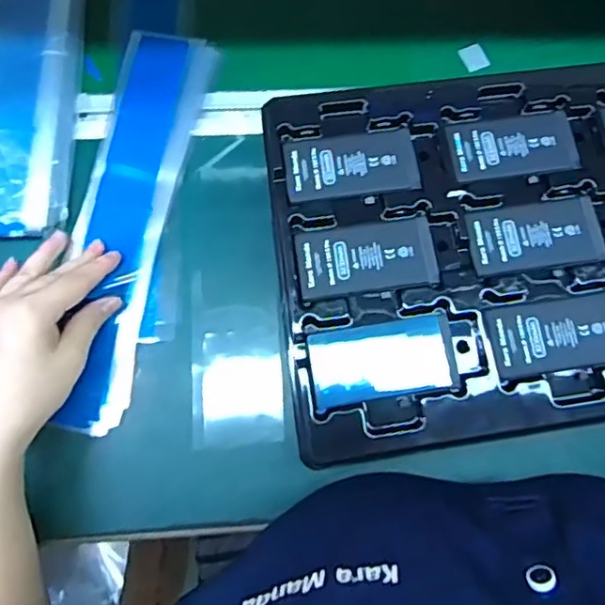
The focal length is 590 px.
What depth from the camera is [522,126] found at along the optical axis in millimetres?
376

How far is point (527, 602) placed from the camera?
25.1cm

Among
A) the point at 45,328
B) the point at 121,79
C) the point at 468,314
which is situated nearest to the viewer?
the point at 468,314

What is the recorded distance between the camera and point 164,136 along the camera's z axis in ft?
1.584

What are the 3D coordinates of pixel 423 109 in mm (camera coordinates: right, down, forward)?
(80, -128, 375)

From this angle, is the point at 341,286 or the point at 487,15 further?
the point at 487,15

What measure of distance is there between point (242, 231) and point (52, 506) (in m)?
0.229

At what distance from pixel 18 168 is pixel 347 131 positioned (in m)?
0.251

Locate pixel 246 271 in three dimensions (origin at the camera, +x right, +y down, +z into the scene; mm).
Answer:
(-43, -27, 472)

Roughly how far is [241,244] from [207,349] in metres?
0.085

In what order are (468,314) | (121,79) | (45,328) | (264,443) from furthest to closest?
(121,79) > (264,443) > (45,328) > (468,314)

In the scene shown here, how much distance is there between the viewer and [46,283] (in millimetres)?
411

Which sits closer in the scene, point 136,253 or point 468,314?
point 468,314

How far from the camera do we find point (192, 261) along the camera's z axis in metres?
0.466

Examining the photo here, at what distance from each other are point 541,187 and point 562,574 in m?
0.220

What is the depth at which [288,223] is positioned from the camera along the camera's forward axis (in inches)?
14.35

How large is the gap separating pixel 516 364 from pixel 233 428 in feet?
0.689

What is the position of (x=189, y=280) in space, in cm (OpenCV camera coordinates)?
(-8.6, -1.9, 46.4)

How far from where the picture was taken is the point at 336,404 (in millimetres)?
350

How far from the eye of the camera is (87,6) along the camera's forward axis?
0.511 meters

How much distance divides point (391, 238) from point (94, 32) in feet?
1.125

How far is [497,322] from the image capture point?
0.355m

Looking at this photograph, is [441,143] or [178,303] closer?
[441,143]
